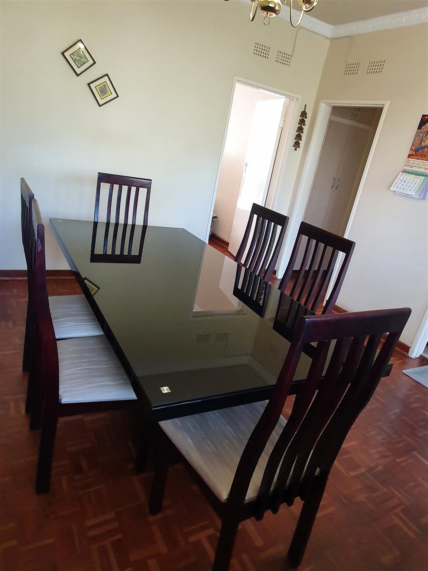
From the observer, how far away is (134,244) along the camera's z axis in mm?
2266

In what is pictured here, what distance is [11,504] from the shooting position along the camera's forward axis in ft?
4.54

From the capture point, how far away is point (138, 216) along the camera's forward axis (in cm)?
338

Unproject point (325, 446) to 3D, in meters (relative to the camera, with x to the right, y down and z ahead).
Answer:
(0.33, 0.47, 1.11)

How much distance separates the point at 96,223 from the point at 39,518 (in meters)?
1.68

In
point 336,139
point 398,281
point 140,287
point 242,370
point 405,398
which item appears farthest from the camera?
point 336,139

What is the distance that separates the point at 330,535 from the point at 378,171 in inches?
119

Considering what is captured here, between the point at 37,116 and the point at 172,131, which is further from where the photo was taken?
the point at 172,131

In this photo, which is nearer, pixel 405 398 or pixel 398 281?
pixel 405 398

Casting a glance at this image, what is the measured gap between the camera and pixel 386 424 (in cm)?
226

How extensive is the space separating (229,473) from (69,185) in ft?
9.24

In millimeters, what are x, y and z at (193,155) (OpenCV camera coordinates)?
(-194, -1243, 3621)

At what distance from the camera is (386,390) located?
2.63 metres

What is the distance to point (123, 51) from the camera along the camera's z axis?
3041 millimetres

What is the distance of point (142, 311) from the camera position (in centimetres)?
143

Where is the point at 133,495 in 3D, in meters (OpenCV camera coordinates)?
(-0.32, 0.84, 1.52)

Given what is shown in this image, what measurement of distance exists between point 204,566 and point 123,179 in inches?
86.2

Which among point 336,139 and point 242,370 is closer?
point 242,370

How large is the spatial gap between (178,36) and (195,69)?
0.28 meters

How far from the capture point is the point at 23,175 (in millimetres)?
3018

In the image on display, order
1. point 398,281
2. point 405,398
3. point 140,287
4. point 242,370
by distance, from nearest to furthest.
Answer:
point 242,370, point 140,287, point 405,398, point 398,281

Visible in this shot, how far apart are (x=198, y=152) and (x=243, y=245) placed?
59.8 inches

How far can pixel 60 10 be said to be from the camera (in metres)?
2.75
